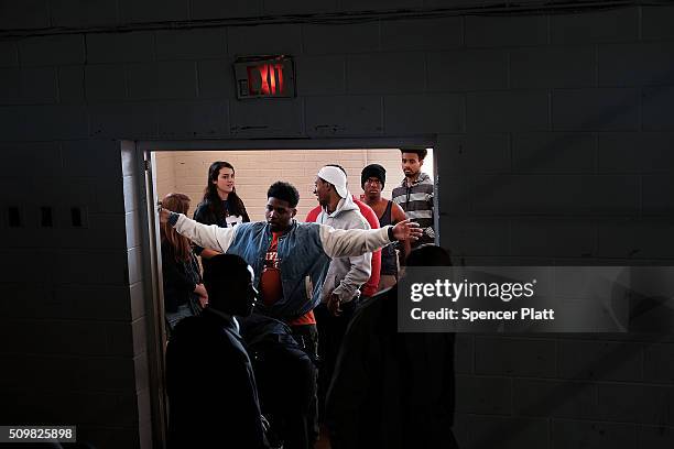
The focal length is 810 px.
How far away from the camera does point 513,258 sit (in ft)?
12.6

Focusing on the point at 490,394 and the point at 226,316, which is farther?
the point at 490,394

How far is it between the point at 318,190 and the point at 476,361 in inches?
64.5

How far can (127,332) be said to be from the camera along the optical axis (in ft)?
14.3

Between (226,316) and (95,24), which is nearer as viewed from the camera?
(226,316)

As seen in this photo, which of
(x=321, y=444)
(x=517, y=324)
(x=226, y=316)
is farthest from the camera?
(x=321, y=444)

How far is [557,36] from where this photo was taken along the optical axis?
12.0 ft

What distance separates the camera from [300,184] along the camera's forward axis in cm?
730

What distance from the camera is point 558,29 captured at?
3654 millimetres

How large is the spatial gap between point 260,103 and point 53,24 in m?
1.20

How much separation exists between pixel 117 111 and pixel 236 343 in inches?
65.0

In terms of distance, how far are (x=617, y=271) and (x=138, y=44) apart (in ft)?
8.57

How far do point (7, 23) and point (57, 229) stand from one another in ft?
3.69

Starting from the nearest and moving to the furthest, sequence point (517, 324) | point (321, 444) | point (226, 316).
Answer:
point (226, 316) → point (517, 324) → point (321, 444)

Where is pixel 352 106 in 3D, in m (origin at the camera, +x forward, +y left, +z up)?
(3.92, -0.08, 0.57)

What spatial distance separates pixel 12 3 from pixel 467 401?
3.12 meters

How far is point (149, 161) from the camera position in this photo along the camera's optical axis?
4.39 metres

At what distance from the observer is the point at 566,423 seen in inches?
154

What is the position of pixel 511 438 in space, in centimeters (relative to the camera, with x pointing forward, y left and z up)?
(397, -86, -105)

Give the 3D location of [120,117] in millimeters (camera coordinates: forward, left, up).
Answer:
(4207, 1128, 560)

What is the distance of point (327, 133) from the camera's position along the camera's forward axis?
397cm

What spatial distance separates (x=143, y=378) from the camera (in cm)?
445

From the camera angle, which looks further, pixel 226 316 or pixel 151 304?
pixel 151 304
